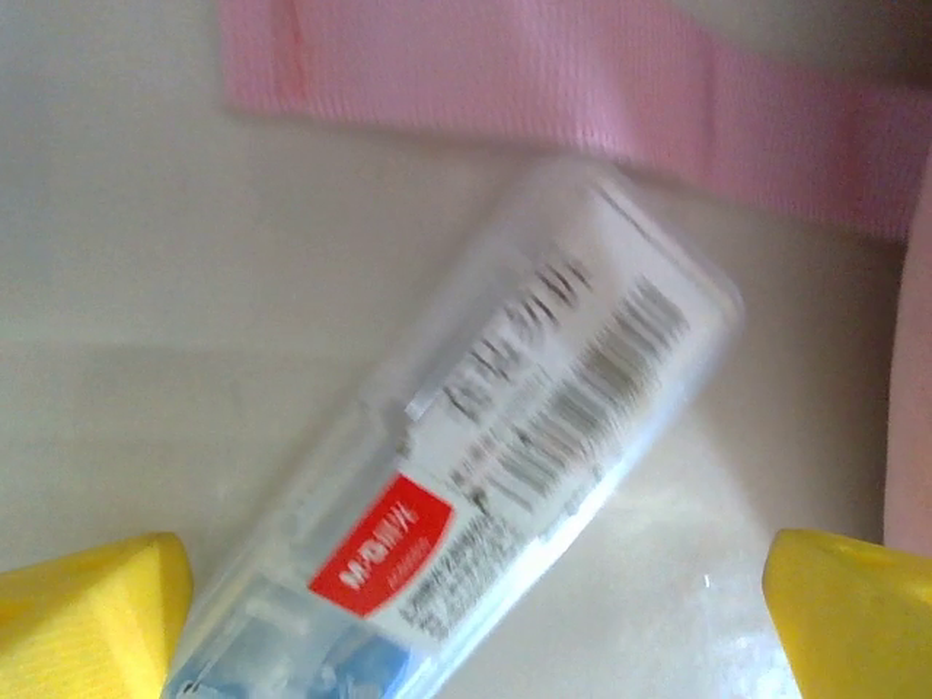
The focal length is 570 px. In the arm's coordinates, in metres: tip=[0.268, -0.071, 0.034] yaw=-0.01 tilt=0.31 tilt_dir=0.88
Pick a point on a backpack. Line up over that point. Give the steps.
Backpack: at (583, 88)
Spot straight below the gripper: (465, 524)
Gap right in the image ≈ 0.022 m
Gap up in the image ≈ 0.074 m
Image right, in the arm's axes = (cos(yaw), sin(yaw)) = (cos(-0.01), sin(-0.01)) = (1.000, -0.010)
Image up, in the arm's axes = (-sin(yaw), cos(yaw)) = (0.010, 1.000)
Move = gap right · image right + gap up · image up = 0.022 · (1.000, -0.010) + 0.074 · (0.010, 1.000) = (0.023, 0.074) m
Goal = tip + move = (0.268, -0.071) + (0.023, 0.074) = (0.291, 0.003) m
Distance to move = √(0.023² + 0.074²) = 0.077 m
Lined up before moving (within 0.02 m)? 0.077 ≥ 0.02, so no
